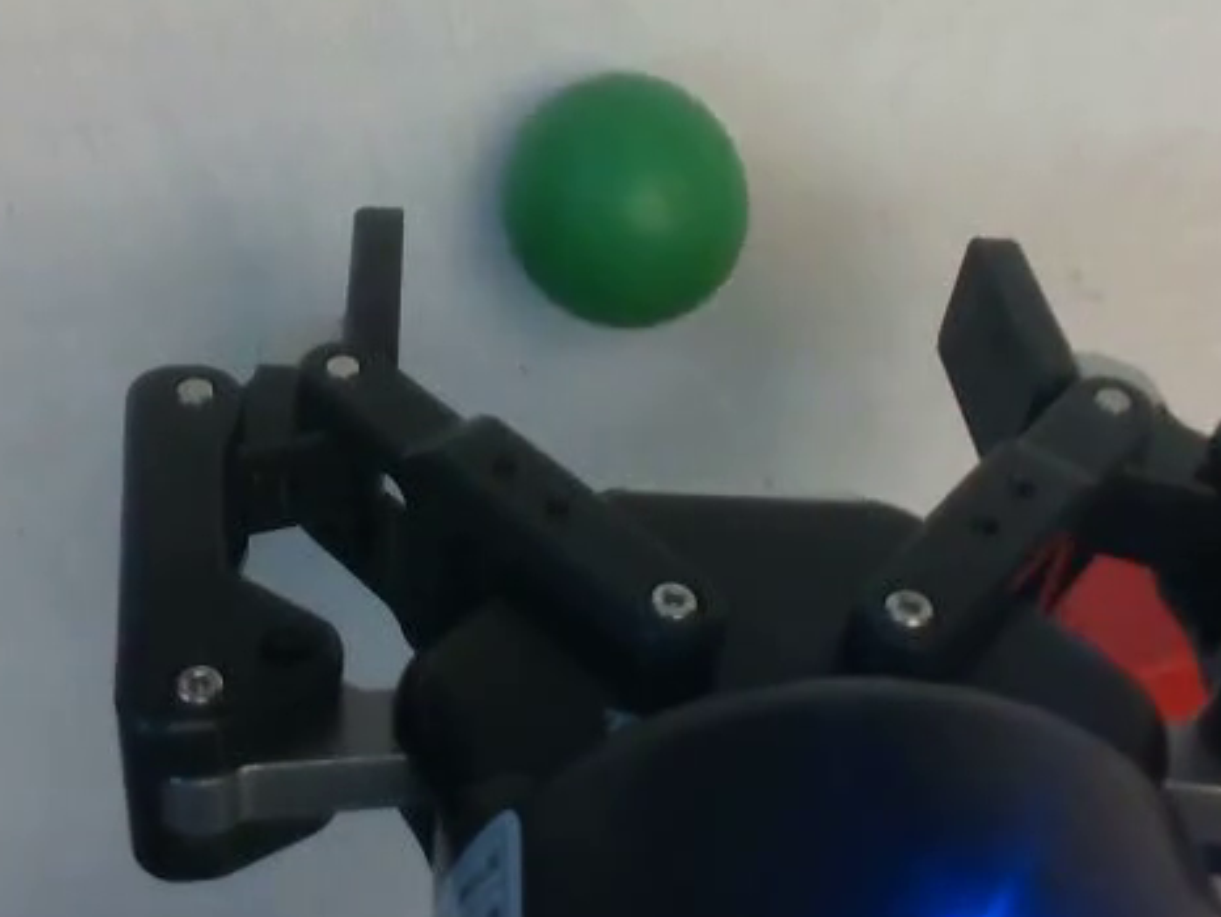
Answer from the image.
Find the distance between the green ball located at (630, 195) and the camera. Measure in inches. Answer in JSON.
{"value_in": 10.2}
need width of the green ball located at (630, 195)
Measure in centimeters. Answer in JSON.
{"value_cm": 4.1}
